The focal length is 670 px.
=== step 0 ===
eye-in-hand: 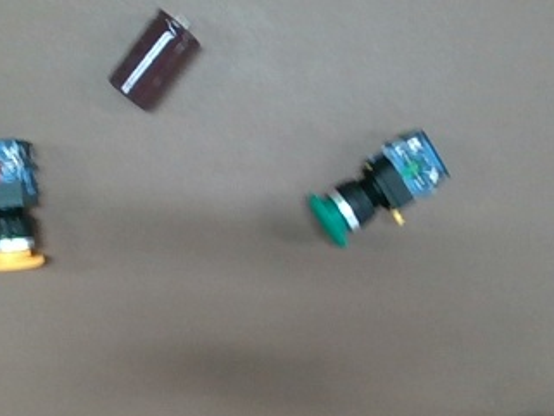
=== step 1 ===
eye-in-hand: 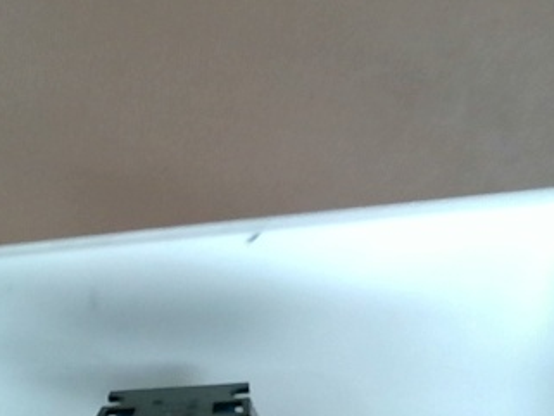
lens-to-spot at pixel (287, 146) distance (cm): 40.0
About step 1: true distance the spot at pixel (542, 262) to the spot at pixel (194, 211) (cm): 26.6
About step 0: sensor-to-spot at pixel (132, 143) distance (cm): 42.0
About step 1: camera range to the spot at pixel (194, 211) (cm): 40.4
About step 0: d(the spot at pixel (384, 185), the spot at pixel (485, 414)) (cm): 17.8
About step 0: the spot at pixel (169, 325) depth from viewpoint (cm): 43.4
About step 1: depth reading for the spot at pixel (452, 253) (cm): 17.7
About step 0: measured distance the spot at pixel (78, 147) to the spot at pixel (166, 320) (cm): 12.4
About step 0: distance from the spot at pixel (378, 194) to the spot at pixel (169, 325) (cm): 15.8
